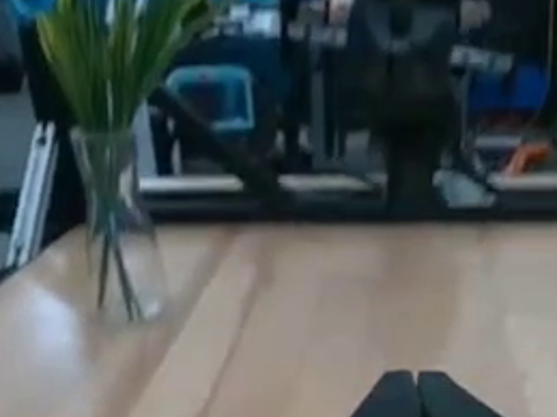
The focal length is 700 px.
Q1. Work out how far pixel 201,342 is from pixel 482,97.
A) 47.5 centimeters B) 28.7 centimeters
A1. B) 28.7 centimeters

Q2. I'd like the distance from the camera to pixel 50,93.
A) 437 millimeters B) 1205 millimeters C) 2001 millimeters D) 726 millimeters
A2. D) 726 millimeters

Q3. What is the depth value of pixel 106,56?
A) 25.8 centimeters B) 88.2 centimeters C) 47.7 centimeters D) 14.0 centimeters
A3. C) 47.7 centimeters

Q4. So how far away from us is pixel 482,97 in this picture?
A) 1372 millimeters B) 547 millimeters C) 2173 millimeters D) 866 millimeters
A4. B) 547 millimeters

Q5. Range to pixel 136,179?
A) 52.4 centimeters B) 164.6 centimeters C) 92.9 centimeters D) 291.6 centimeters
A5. A) 52.4 centimeters

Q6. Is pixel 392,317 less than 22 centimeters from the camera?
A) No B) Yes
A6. A) No

